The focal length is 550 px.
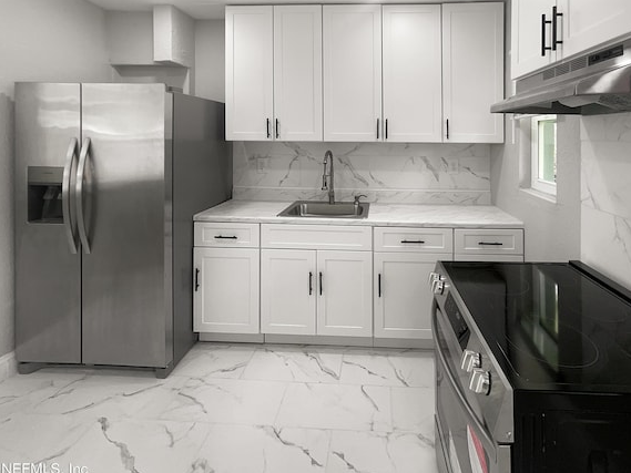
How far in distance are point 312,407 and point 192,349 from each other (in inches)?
45.7

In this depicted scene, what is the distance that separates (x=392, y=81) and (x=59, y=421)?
2.93 m

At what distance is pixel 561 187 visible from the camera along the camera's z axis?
2626mm

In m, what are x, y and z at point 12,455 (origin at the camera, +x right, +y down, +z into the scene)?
(-1.32, 0.96, 2.37)

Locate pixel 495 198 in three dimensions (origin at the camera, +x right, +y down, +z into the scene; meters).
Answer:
(1.35, -0.28, 4.12)

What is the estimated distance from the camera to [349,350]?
12.0ft

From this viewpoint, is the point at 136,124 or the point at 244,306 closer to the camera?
the point at 136,124

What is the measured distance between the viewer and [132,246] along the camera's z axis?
10.4ft

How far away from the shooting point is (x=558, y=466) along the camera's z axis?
3.57ft

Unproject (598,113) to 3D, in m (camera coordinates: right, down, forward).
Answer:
(1.08, -0.47, 2.09)

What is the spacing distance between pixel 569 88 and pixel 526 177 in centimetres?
217

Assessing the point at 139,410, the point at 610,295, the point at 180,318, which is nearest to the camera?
the point at 610,295

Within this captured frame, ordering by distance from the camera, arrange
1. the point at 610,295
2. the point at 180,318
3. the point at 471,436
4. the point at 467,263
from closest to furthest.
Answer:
the point at 471,436
the point at 610,295
the point at 467,263
the point at 180,318

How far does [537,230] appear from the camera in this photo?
3.10 metres

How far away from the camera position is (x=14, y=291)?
3.23 metres

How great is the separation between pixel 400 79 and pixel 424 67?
0.18 metres

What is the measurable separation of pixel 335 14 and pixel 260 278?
192 cm

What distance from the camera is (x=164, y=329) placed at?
126 inches

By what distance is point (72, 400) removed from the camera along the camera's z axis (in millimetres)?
2922

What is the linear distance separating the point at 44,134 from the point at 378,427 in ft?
7.99

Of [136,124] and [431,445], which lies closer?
[431,445]

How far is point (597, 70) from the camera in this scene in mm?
1397
